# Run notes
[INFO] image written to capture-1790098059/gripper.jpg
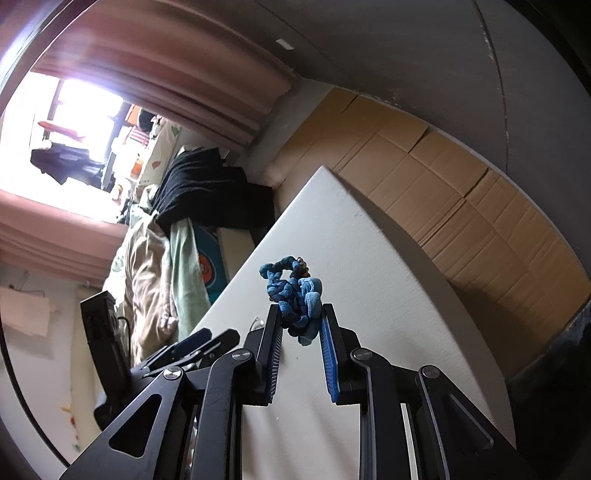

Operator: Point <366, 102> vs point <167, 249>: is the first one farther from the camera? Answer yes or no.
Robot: Yes
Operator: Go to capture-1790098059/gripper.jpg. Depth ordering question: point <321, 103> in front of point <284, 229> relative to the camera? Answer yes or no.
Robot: No
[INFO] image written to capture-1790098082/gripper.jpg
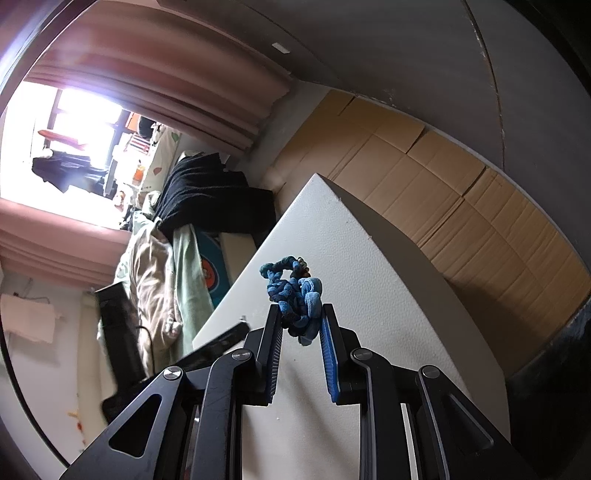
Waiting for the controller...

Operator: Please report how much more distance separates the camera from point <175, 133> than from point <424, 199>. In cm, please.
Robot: by 65.5 centimeters
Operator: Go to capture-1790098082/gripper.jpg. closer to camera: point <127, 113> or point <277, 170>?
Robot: Point <277, 170> is in front.
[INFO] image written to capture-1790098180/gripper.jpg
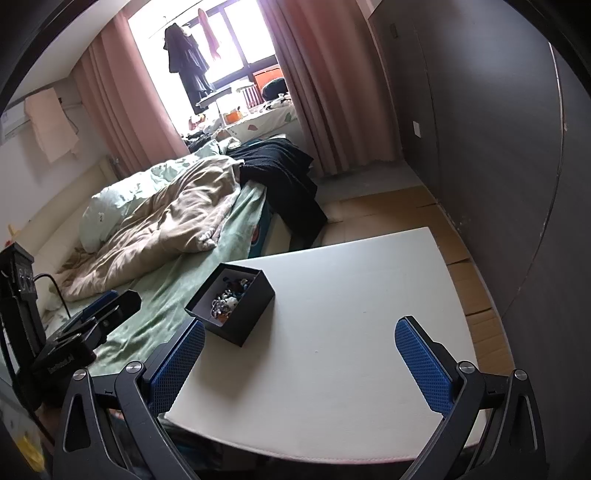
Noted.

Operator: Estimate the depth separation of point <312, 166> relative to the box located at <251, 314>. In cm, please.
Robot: Approximately 126.7 centimeters.
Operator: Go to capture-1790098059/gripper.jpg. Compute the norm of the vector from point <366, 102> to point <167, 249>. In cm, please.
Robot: I'd say 98.0 centimeters.
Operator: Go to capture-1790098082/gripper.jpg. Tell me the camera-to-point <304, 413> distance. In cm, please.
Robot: 19.4 centimeters.
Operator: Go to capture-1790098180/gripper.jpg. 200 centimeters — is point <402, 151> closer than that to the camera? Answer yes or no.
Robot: Yes
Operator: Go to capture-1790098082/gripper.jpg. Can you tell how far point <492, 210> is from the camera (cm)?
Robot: Looks like 41.1 centimeters.
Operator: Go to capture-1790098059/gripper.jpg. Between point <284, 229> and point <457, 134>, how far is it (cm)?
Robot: Somewhere around 61.4 centimeters.
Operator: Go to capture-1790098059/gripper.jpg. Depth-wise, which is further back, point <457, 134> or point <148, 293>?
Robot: It's point <148, 293>.
